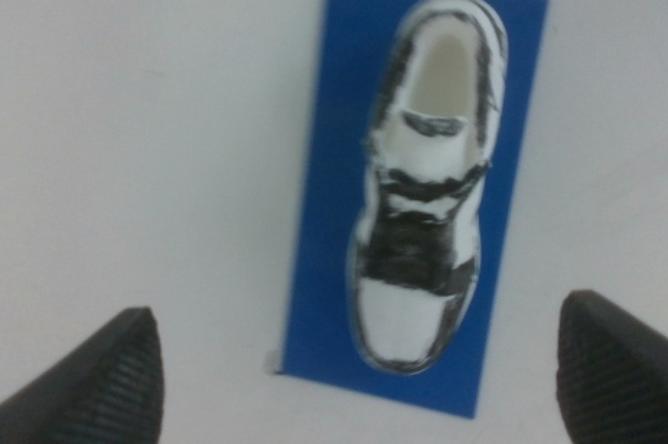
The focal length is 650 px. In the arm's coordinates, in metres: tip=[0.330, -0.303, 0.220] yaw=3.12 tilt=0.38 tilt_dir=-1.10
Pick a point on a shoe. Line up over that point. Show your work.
Shoe: pixel (416, 251)
Where the gripper would land: (422, 252)
Gap right in the image: about -0.003 m
Gap up in the image: about 0.001 m
Image right, in the arm's axes = (cos(yaw), sin(yaw)) = (cos(3.12), sin(3.12)) = (-1.000, 0.022)
Image up, in the arm's axes = (-sin(yaw), cos(yaw)) = (-0.022, -1.000)
Move = gap right * image right + gap up * image up = -0.003 * (-1.000, 0.022) + 0.001 * (-0.022, -1.000) = (0.003, -0.001) m
Goal = tip + move = (0.330, -0.303) + (0.003, -0.001) = (0.333, -0.304) m
Distance to move = sqrt(0.003^2 + (-0.001)^2) = 0.003 m
Lined up to begin with (within 0.02 m)? 0.003 < 0.02, so yes
